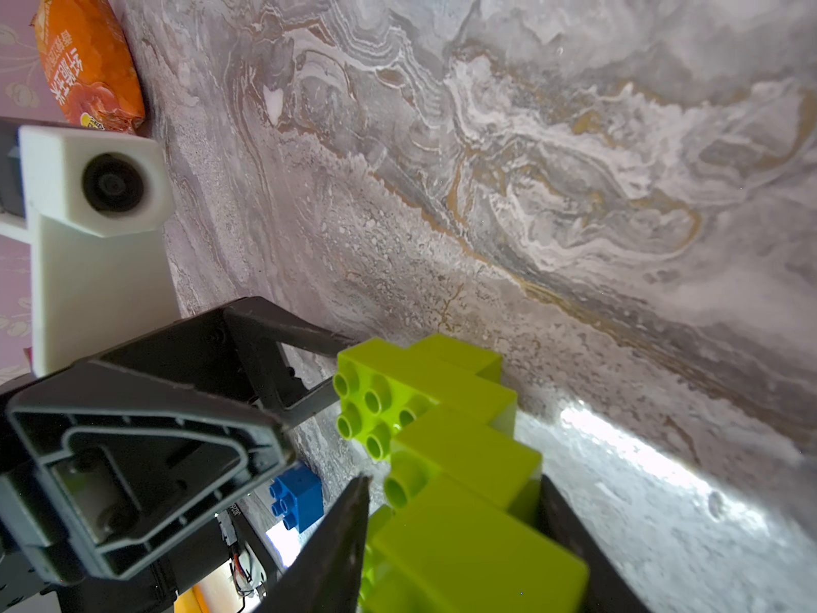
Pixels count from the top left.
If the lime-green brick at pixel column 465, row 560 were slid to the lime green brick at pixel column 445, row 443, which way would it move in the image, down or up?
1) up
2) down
1)
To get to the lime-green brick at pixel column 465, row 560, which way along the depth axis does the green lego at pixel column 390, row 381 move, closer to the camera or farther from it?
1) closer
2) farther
1)
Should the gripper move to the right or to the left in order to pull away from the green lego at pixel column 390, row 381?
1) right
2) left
1)
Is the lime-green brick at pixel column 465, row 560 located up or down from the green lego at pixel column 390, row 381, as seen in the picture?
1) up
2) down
2)
